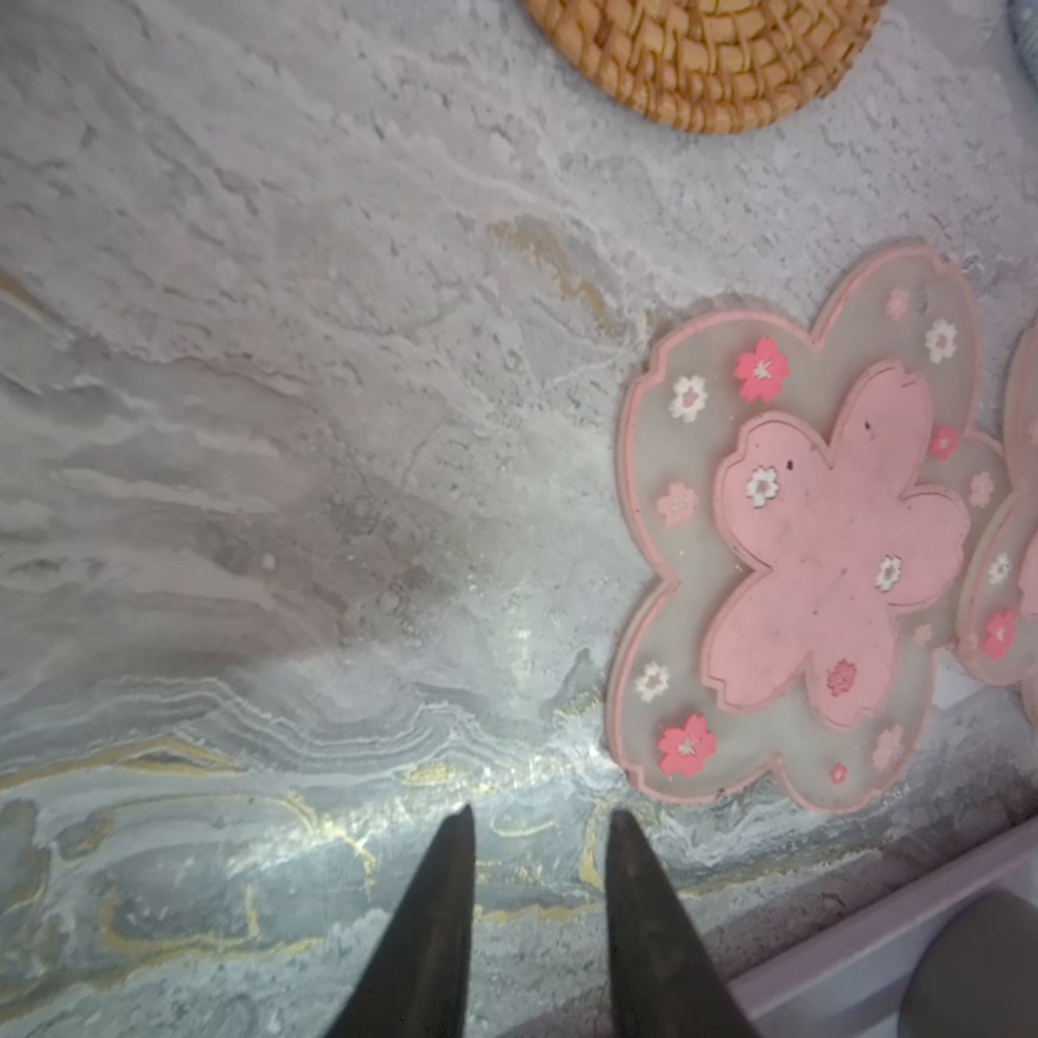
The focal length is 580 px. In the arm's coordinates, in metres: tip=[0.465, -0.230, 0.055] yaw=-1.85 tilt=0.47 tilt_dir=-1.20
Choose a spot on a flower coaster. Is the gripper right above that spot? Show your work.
Flower coaster: pixel (810, 473)
Going straight down, the gripper lands at: (468, 720)
Offset right in the image ≈ 0.094 m
Offset up in the image ≈ 0.047 m
Image right, in the arm's axes = (cos(yaw), sin(yaw)) = (cos(-1.85), sin(-1.85)) = (-0.276, -0.961)
Image up, in the arm's axes = (-sin(yaw), cos(yaw)) = (0.961, -0.276)
Move = offset right · image right + offset up · image up = 0.094 · (-0.276, -0.961) + 0.047 · (0.961, -0.276) = (0.019, -0.103) m
Target = tip + move = (0.465, -0.230) + (0.019, -0.103) = (0.484, -0.333) m
Length of the move = √(0.019² + (-0.103)²) = 0.105 m
Lined up (within 0.02 m)? 0.105 ≥ 0.02, so no
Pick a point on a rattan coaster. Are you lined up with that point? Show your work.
Rattan coaster: pixel (712, 67)
Going straight down, the gripper lands at: (468, 720)
Offset right in the image ≈ 0.054 m
Offset up in the image ≈ 0.129 m
Image right, in the arm's axes = (cos(yaw), sin(yaw)) = (cos(-1.85), sin(-1.85)) = (-0.276, -0.961)
Image up, in the arm's axes = (-sin(yaw), cos(yaw)) = (0.961, -0.276)
Move = offset right · image right + offset up · image up = 0.054 · (-0.276, -0.961) + 0.129 · (0.961, -0.276) = (0.109, -0.087) m
Target = tip + move = (0.465, -0.230) + (0.109, -0.087) = (0.574, -0.317) m
Length of the move = √(0.109² + (-0.087)²) = 0.139 m
Lined up (within 0.02 m)? 0.139 ≥ 0.02, so no
